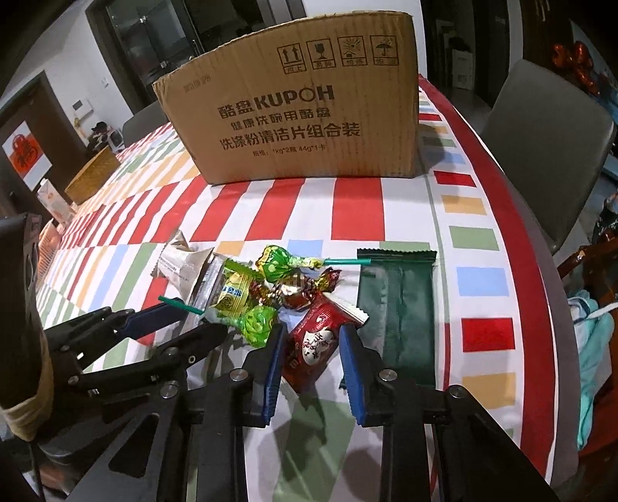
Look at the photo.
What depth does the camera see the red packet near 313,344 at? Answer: 12 centimeters from the camera.
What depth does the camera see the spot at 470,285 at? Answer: 13 centimeters from the camera.
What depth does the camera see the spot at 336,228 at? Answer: 18 centimeters from the camera.
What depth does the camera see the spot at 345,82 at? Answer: 13 centimeters from the camera.
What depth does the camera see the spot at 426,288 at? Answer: 13 centimeters from the camera.
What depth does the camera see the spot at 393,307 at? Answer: 13 centimeters from the camera.
